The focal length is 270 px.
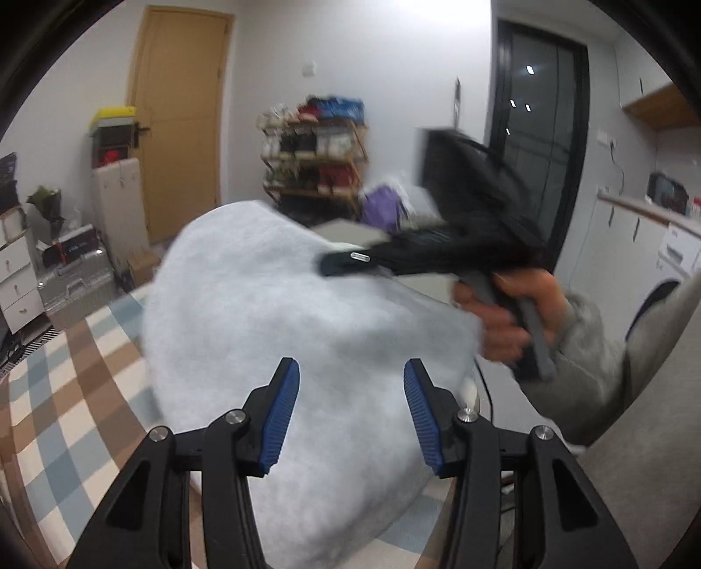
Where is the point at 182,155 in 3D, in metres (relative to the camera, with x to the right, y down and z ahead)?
(-1.320, -1.109, 1.582)

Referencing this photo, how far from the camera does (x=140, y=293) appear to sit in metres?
0.448

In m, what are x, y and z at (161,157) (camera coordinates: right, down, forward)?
(-1.421, -1.046, 1.430)

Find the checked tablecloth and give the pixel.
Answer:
(66,394)

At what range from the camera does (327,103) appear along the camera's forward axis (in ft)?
3.818

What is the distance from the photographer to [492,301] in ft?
0.578

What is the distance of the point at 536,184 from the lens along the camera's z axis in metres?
1.342

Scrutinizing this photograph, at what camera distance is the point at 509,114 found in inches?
47.83

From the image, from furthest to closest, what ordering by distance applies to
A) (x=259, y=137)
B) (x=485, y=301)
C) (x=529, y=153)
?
(x=259, y=137), (x=529, y=153), (x=485, y=301)

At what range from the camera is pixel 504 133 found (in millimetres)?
1300

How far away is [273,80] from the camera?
142.9 cm

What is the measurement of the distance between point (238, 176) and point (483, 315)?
230.1 cm

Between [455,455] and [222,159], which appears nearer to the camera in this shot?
[455,455]

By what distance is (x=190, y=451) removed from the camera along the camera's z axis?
0.060m

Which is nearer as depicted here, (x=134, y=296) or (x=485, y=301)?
(x=485, y=301)

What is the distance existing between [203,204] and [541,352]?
2.411 meters

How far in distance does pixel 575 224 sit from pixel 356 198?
1.495m

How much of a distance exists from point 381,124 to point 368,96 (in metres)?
0.198
